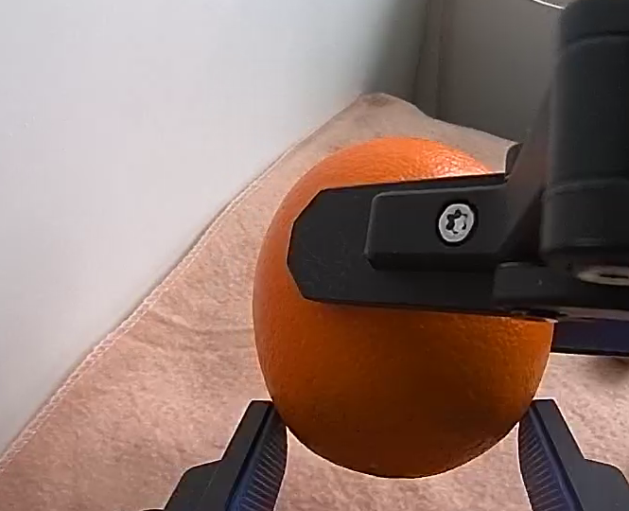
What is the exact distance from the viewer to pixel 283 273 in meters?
0.107

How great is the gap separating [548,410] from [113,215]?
151mm

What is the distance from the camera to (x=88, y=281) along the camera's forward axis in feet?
0.624

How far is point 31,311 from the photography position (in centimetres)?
16.6

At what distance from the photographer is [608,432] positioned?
18.9 cm

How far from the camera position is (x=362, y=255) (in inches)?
3.49

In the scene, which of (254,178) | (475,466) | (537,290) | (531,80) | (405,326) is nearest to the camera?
(537,290)

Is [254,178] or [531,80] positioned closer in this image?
[254,178]

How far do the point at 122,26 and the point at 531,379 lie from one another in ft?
0.491

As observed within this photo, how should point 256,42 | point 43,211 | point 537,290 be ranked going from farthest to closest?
point 256,42, point 43,211, point 537,290

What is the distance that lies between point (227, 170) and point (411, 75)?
0.294 meters

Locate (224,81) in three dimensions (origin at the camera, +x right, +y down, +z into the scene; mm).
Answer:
(-38, -70, 229)

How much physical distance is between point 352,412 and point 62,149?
0.382ft

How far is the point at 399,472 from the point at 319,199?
0.054 meters

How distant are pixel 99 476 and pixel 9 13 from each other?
0.137m

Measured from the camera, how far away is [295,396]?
0.105 metres

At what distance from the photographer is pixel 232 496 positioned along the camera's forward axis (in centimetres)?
8.8

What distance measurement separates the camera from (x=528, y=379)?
0.101 m

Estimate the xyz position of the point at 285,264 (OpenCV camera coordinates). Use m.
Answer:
(-0.005, 0.002, 0.108)

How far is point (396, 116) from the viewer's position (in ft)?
1.204

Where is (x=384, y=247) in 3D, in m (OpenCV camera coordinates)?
(0.010, -0.001, 0.081)

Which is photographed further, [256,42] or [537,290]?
[256,42]

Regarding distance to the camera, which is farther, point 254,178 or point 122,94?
point 254,178
